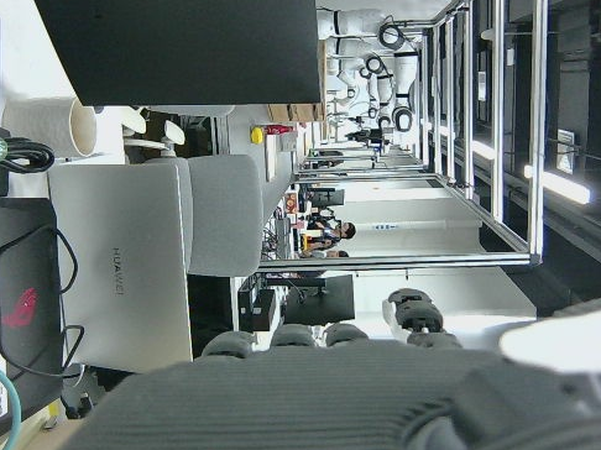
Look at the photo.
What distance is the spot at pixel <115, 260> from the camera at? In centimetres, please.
82.1

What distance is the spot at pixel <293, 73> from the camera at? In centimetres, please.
70.0

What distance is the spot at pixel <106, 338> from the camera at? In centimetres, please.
84.7

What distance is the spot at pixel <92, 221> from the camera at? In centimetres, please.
81.6

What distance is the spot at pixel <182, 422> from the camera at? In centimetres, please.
9.3

